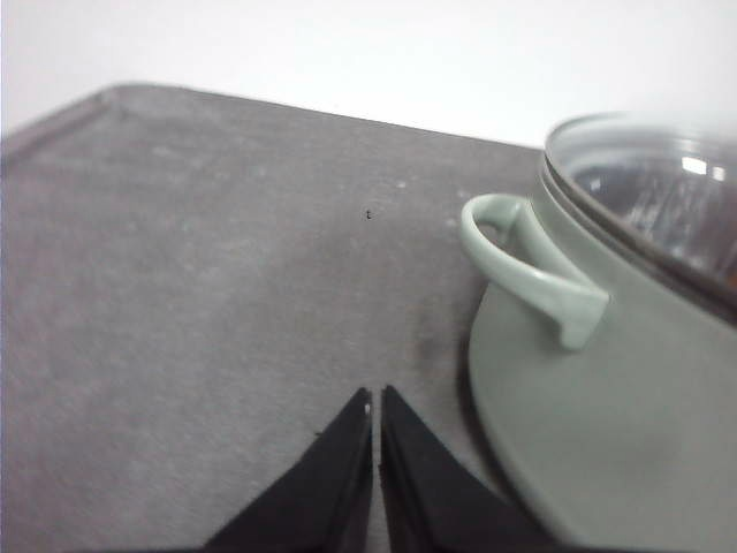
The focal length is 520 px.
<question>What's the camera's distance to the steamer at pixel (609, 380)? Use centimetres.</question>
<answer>17.7 cm</answer>
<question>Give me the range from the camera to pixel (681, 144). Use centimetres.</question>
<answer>31.0 cm</answer>
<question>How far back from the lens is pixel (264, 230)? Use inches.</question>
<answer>16.6 in</answer>
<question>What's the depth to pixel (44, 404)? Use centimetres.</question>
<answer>25.1 cm</answer>
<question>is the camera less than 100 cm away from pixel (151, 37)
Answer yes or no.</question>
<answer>yes</answer>
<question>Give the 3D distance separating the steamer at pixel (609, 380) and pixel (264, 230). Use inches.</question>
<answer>12.1 in</answer>
